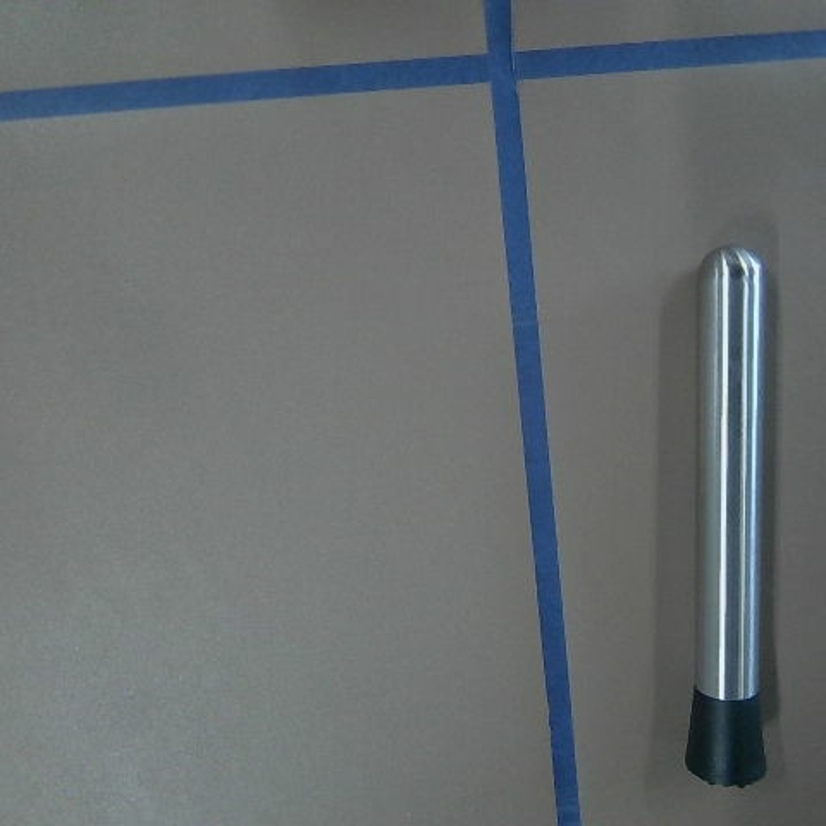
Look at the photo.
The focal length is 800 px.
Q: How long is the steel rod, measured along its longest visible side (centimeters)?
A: roughly 20.9 cm
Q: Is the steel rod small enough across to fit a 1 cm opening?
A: no
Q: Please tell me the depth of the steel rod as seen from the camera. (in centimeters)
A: roughly 30.7 cm
